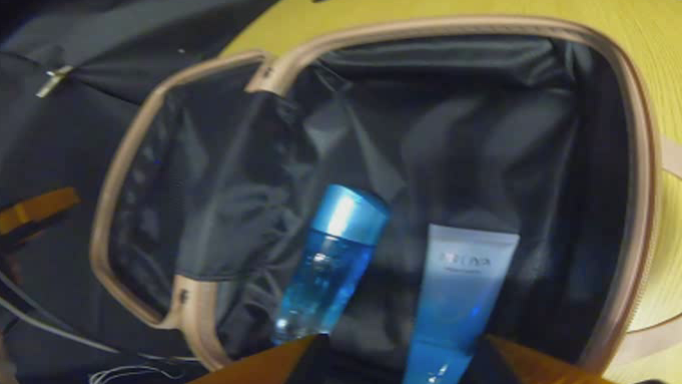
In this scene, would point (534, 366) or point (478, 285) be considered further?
point (478, 285)

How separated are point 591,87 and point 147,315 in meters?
0.410

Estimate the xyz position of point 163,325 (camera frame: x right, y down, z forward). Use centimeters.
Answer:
(-15.9, 11.4, 19.7)

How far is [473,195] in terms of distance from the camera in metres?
0.176

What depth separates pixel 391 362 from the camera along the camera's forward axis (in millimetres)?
163

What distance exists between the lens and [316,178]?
230mm

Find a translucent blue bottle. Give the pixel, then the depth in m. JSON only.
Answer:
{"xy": [329, 265], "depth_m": 0.183}

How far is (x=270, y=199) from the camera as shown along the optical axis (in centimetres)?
21.4

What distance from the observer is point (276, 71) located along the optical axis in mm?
207

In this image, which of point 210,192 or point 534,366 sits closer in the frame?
point 534,366

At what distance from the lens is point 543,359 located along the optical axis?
87 mm

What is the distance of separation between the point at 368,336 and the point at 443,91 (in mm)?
202

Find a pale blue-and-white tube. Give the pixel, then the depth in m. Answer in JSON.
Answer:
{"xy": [457, 305], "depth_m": 0.149}

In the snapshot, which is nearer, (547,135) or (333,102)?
(547,135)

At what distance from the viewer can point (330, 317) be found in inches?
7.17

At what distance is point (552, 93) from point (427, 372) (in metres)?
0.225

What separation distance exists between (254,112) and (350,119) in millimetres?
73

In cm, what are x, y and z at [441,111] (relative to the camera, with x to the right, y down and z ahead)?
(6.7, -6.7, 20.0)

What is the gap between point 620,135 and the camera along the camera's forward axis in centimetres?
9.8

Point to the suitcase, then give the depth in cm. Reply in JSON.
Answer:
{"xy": [394, 49], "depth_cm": 18.6}
